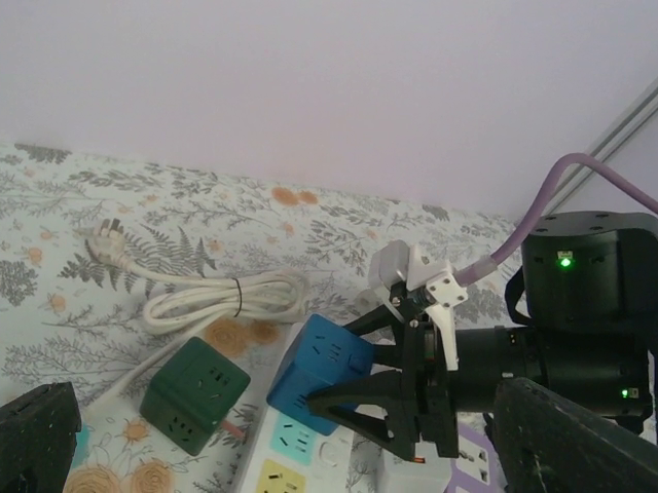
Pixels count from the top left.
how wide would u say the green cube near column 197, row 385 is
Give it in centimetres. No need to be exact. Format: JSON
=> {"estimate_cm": 6}
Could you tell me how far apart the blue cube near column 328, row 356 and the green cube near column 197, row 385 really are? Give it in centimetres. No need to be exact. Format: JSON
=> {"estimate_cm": 10}
